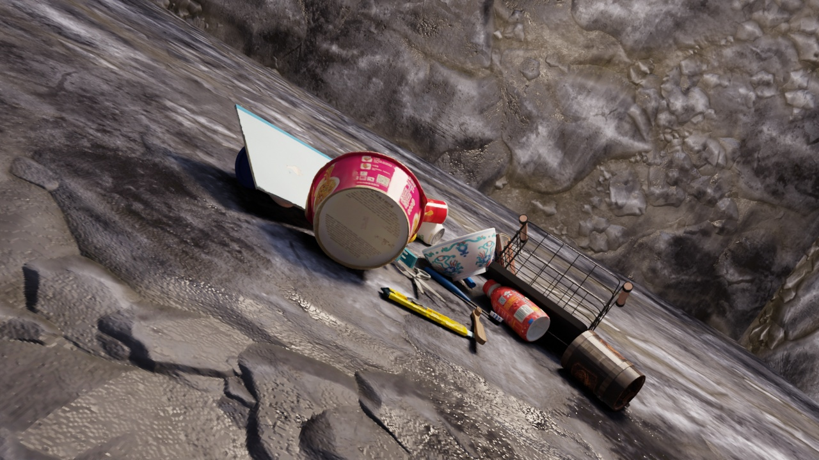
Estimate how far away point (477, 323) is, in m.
0.898
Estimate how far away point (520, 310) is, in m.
1.019
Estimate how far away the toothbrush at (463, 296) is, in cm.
103.8
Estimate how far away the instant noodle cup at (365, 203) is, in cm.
85.6
